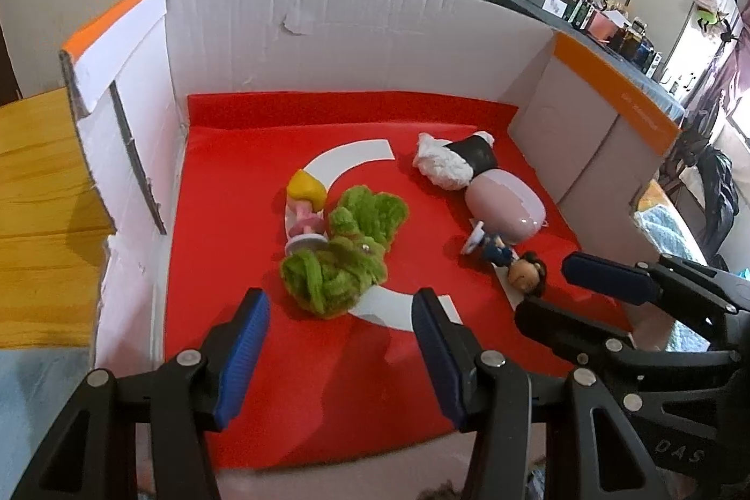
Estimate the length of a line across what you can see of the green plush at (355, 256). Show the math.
Actual span ≈ 3.0 cm
Edge pixels: (330, 234), (383, 282)
Span in the image = √((383 - 330)² + (282 - 234)²) = 72 px
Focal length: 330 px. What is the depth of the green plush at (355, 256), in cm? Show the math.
Depth = focal length × actual span / span in the image = 330 × 3.0 / 72 = 13.8 cm
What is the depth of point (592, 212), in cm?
18.4
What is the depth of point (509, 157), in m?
0.235
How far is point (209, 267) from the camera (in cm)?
14.6
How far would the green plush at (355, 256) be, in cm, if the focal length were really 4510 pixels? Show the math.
Depth = focal length × actual span / span in the image = 4510 × 3.0 / 72 = 187.9 cm
